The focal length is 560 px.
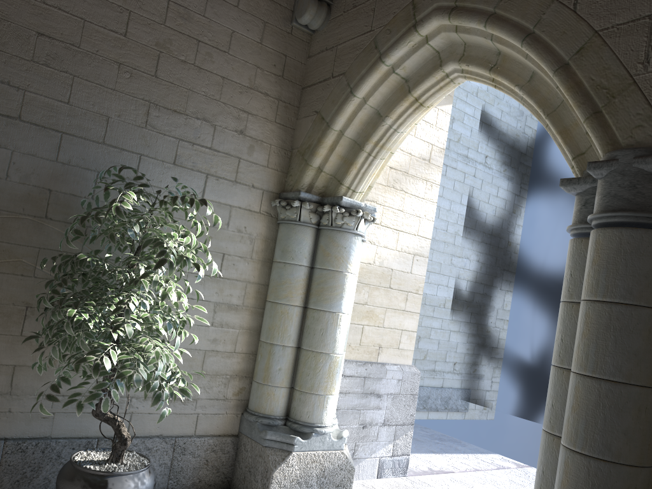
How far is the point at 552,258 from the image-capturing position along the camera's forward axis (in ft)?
13.0

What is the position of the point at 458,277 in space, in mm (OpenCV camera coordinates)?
(1076, 53, 4594)

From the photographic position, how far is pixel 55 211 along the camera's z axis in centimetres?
261

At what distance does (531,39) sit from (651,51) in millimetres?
471

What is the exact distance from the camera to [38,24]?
2522mm

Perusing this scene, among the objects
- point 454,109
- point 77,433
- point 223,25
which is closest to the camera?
point 77,433

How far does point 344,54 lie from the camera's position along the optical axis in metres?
3.08

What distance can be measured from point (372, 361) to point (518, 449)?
5.76 metres

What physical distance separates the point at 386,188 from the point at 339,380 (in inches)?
52.7

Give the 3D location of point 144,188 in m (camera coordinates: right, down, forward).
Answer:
(-0.92, -0.41, 2.85)

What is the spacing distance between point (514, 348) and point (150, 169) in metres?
2.78

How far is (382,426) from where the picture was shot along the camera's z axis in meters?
3.89

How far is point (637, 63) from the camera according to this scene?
179cm

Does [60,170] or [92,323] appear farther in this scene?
[60,170]

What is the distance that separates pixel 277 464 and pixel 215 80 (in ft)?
6.81

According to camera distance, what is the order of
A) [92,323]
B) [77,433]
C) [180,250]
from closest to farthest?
[92,323]
[180,250]
[77,433]

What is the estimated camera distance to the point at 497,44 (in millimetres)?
2361

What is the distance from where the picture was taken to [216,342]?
3.14 m

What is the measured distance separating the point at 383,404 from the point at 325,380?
0.92 meters

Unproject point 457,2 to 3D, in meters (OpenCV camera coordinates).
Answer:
(0.58, -1.17, 2.47)

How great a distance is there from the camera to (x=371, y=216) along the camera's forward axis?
10.7 ft

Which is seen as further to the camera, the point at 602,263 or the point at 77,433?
the point at 77,433

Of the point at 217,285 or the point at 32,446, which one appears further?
the point at 217,285
